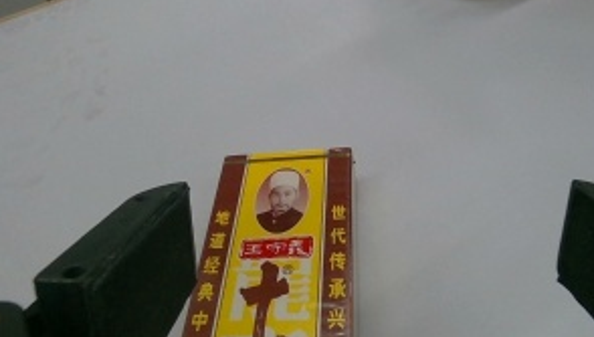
flat box position in the image ... column 269, row 299
the surface at column 124, row 85 depth from viewpoint ... 299 millimeters.
straight-line distance the surface at column 354, row 105 to the white table near column 465, row 87 ... 63 millimeters.
